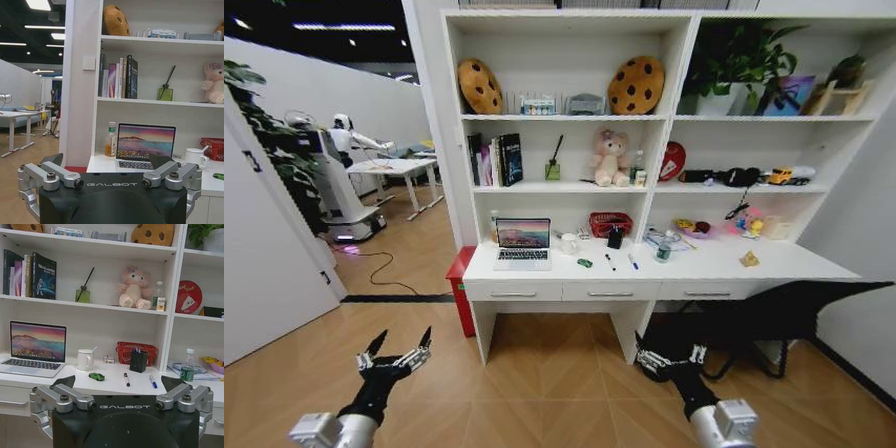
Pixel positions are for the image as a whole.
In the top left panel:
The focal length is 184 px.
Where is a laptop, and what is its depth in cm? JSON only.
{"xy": [145, 148], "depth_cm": 97.6}
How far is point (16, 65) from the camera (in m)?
5.974
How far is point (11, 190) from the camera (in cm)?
212.5
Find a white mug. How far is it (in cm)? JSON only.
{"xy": [193, 156], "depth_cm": 92.2}
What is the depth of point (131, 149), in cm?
98.2
